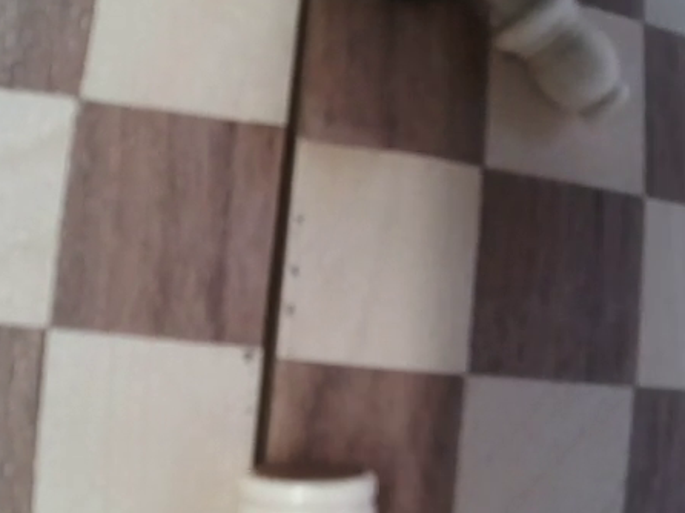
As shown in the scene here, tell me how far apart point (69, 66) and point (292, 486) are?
0.061 m

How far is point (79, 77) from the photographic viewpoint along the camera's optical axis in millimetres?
100

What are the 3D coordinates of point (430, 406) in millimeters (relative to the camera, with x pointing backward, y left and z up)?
(-109, -13, -21)

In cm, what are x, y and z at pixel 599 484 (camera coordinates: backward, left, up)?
(-11.6, -4.0, -3.5)

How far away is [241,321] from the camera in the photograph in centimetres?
10.3

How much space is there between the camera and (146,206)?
0.101 m

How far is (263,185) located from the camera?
10.5cm

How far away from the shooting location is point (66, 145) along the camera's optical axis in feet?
0.324

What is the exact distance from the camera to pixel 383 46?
0.368ft

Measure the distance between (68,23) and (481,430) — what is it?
0.266 ft

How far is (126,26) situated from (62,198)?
25 mm

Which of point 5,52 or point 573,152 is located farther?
point 573,152

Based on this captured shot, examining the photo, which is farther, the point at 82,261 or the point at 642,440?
the point at 642,440

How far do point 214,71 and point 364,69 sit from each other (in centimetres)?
2.2

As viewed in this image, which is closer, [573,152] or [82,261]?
[82,261]

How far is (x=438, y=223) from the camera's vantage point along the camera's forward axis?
0.368 ft

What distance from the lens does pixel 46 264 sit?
3.81 inches

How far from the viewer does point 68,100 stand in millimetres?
99

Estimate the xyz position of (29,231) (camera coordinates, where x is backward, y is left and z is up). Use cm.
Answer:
(-9.6, 4.0, 0.3)

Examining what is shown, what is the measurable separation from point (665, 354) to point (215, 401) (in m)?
0.072

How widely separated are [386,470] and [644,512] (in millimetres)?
45
